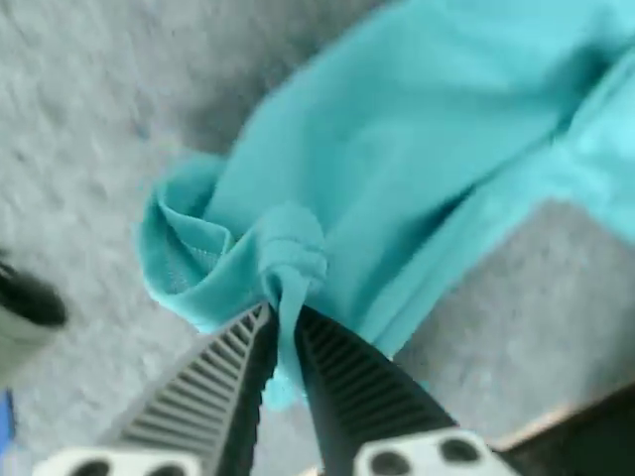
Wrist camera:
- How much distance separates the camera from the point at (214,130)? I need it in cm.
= 18.2
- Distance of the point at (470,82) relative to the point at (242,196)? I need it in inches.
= 3.4
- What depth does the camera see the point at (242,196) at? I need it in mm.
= 160
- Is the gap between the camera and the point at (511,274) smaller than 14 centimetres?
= No.
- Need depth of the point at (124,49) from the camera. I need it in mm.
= 168
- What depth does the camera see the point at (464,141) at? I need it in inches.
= 6.4
